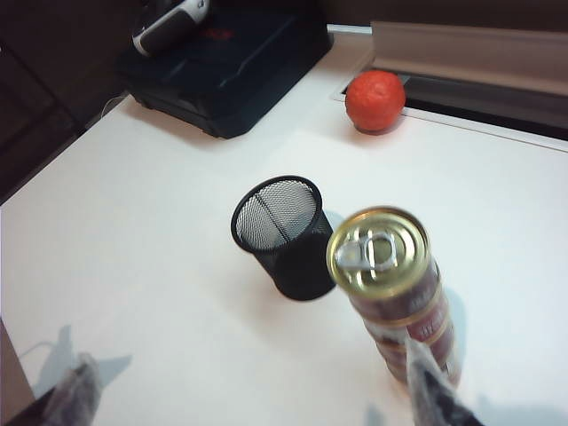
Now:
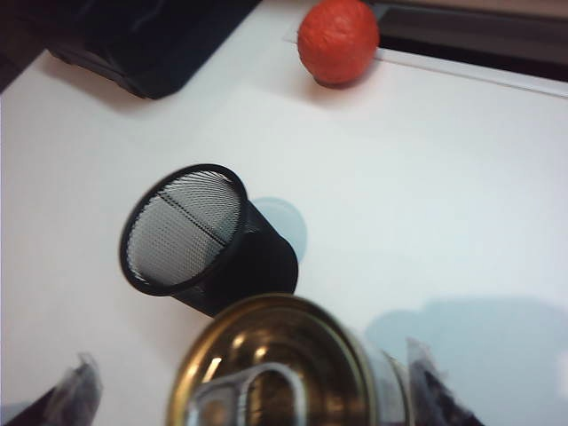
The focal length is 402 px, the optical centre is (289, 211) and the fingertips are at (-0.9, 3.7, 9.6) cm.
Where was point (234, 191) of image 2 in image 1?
[312, 197]
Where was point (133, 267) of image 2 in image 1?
[239, 234]
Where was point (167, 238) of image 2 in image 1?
[256, 226]
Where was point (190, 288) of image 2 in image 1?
[270, 255]
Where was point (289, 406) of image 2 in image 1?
[389, 248]
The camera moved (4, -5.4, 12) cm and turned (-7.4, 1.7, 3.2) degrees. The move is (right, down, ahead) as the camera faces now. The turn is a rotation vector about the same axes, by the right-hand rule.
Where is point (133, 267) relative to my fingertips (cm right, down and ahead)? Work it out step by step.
In image 1: (239, 234)
Lens distortion: small
Without the rotation = (239, 234) rotated by (7.4, -1.7, -3.2) degrees = (227, 185)
Disparity in x = 227 − 133 = 94 px
Pixels from centre = 227 − 289 = -62 px
Depth = (focal length × move right − pixels from centre × move ahead) ÷ disparity = (402 × 4 − (-62) × 12) ÷ 94 = (1608 − (-744)) ÷ 94 = 2352 ÷ 94 = 25.0 cm
Right of the camera = (x − centre x) × depth ÷ focal length = (133 − 289) × 25.0 ÷ 402 = -9.7 cm
Down from the camera = (y − centre y) × depth ÷ focal length = (267 − 211) × 25.0 ÷ 402 = 3.5 cm
From the fingertips = (right, down, depth) − fingertips = (-9.7, 3.5, 25.0) − (-0.9, 3.7, 9.6) = (-8.8, -0.2, 15.4) cm
If I closed now, would that point be between the fingertips? no
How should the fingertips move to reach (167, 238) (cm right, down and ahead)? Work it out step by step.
In image 1: (256, 226)
Lens distortion: small
Without the rotation = (256, 226) rotated by (7.4, -1.7, -3.2) degrees = (243, 176)
Disparity in x = 243 − 167 = 76 px
Pixels from centre = 243 − 289 = -46 px
Depth = (focal length × move right − pixels from centre × move ahead) ÷ disparity = (402 × 4 − (-46) × 12) ÷ 76 = (1608 − (-552)) ÷ 76 = 2160 ÷ 76 = 28.4 cm
Right of the camera = (x − centre x) × depth ÷ focal length = (167 − 289) × 28.4 ÷ 402 = -8.6 cm
Down from the camera = (y − centre y) × depth ÷ focal length = (238 − 211) × 28.4 ÷ 402 = 1.9 cm
From the fingertips = (right, down, depth) − fingertips = (-8.6, 1.9, 28.4) − (-0.9, 3.7, 9.6) = (-7.7, -1.8, 18.8) cm
If I closed now, would that point be between the fingertips? no
